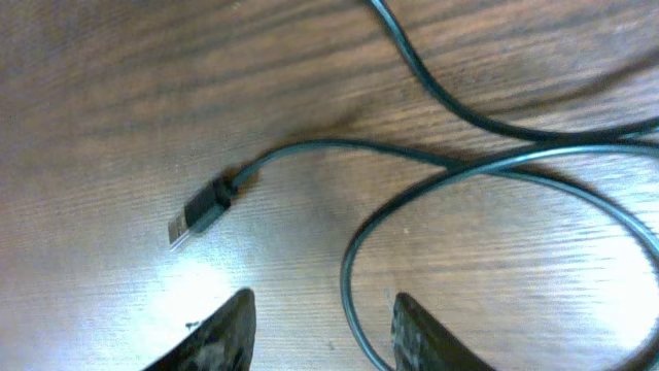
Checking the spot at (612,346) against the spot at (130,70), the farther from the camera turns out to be the spot at (130,70).
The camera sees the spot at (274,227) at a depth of 0.13 metres.
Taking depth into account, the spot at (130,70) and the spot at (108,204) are 0.06 metres apart.
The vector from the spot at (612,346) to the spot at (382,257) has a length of 0.08 metres.
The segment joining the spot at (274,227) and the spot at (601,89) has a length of 0.11 metres.
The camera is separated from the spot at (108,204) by 0.15 metres.
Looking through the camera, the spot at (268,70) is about 0.11 metres away.
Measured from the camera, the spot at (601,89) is 0.09 metres away.
